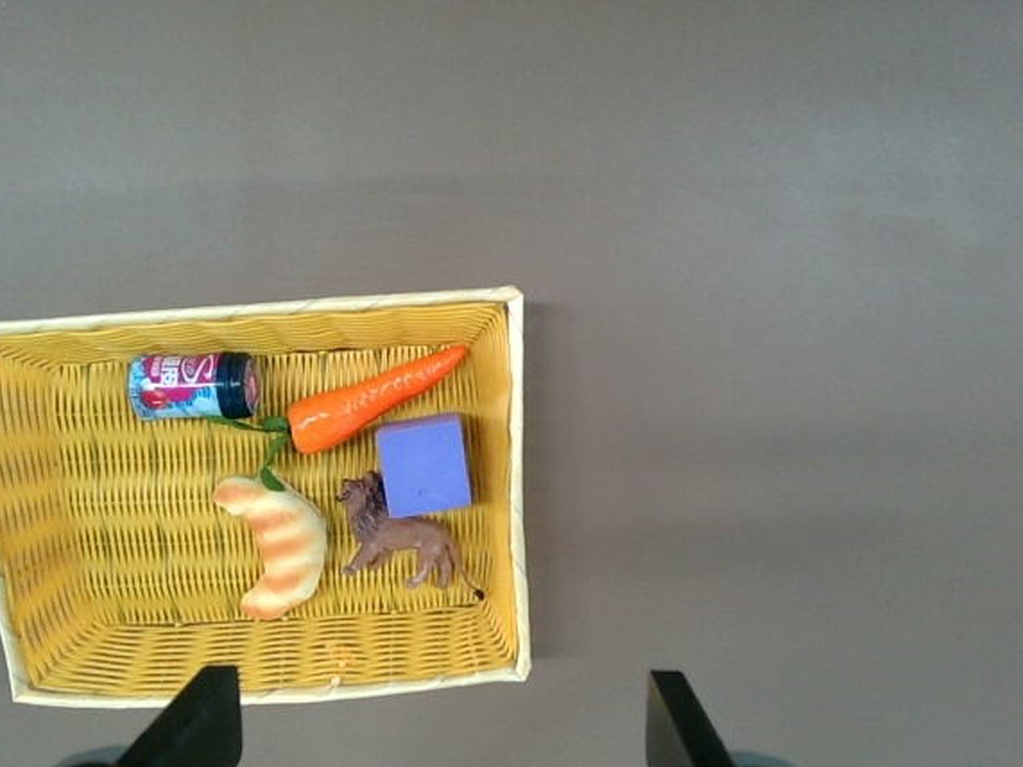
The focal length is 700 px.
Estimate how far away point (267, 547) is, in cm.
52.4
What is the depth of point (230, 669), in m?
0.14
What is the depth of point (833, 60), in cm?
50.9
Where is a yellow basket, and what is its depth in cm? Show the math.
Position in the image: (120, 572)
Endpoints: (227, 308), (256, 701)
Apparent size = √((256 - 227)² + (701 - 308)²) = 394 px
True size ≈ 29.0 cm
Depth = focal length × true size / apparent size = 700 × 29.0 / 394 = 51.5 cm
